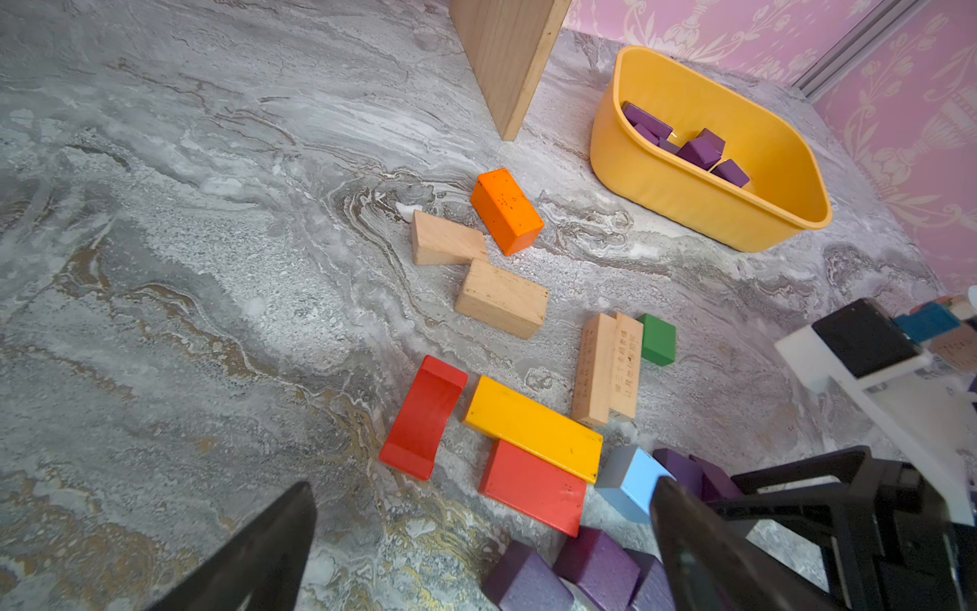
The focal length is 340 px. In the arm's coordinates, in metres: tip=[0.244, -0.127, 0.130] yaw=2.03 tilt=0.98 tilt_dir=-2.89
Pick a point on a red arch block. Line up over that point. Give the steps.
Red arch block: pixel (408, 452)
Where the gripper would land: (422, 493)
Error right in the picture ≈ -0.013 m
Error up in the picture ≈ 0.017 m
Picture right, in the arm's axes = (cos(yaw), sin(yaw)) = (cos(2.03), sin(2.03)) = (-0.443, 0.896)
Picture up, in the arm's axes = (-sin(yaw), cos(yaw)) = (-0.896, -0.443)
Move = error right · picture right + error up · picture up = -0.013 · (-0.443, 0.896) + 0.017 · (-0.896, -0.443) = (-0.009, -0.019) m
New position = tip + move = (0.244, -0.127) + (-0.009, -0.019) = (0.235, -0.146) m
Length of the move = √((-0.009)² + (-0.019)²) = 0.021 m
Lined up to begin with (within 0.02 m)? 0.021 ≥ 0.02, so no
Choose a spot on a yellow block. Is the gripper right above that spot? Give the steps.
Yellow block: pixel (507, 416)
Where the gripper would land: (422, 493)
Error right in the picture ≈ 0.047 m
Error up in the picture ≈ 0.040 m
Picture right, in the arm's axes = (cos(yaw), sin(yaw)) = (cos(2.03), sin(2.03)) = (-0.443, 0.896)
Picture up, in the arm's axes = (-sin(yaw), cos(yaw)) = (-0.896, -0.443)
Move = error right · picture right + error up · picture up = 0.047 · (-0.443, 0.896) + 0.040 · (-0.896, -0.443) = (-0.057, 0.024) m
New position = tip + move = (0.244, -0.127) + (-0.057, 0.024) = (0.187, -0.103) m
Length of the move = √((-0.057)² + 0.024²) = 0.062 m
Lined up (within 0.02 m)? 0.062 ≥ 0.02, so no
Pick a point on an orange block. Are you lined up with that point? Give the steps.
Orange block: pixel (507, 213)
Where the gripper would land: (422, 493)
Error right in the picture ≈ 0.046 m
Error up in the picture ≈ 0.180 m
Picture right, in the arm's axes = (cos(yaw), sin(yaw)) = (cos(2.03), sin(2.03)) = (-0.443, 0.896)
Picture up, in the arm's axes = (-sin(yaw), cos(yaw)) = (-0.896, -0.443)
Move = error right · picture right + error up · picture up = 0.046 · (-0.443, 0.896) + 0.180 · (-0.896, -0.443) = (-0.182, -0.039) m
New position = tip + move = (0.244, -0.127) + (-0.182, -0.039) = (0.062, -0.166) m
Length of the move = √((-0.182)² + (-0.039)²) = 0.186 m
Lined up (within 0.02 m)? 0.186 ≥ 0.02, so no
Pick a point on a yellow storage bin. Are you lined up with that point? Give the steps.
Yellow storage bin: pixel (751, 217)
Where the gripper would land: (422, 493)
Error right in the picture ≈ 0.284 m
Error up in the picture ≈ 0.216 m
Picture right, in the arm's axes = (cos(yaw), sin(yaw)) = (cos(2.03), sin(2.03)) = (-0.443, 0.896)
Picture up, in the arm's axes = (-sin(yaw), cos(yaw)) = (-0.896, -0.443)
Move = error right · picture right + error up · picture up = 0.284 · (-0.443, 0.896) + 0.216 · (-0.896, -0.443) = (-0.319, 0.159) m
New position = tip + move = (0.244, -0.127) + (-0.319, 0.159) = (-0.075, 0.032) m
Length of the move = √((-0.319)² + 0.159²) = 0.356 m
Lined up (within 0.02 m)? 0.356 ≥ 0.02, so no
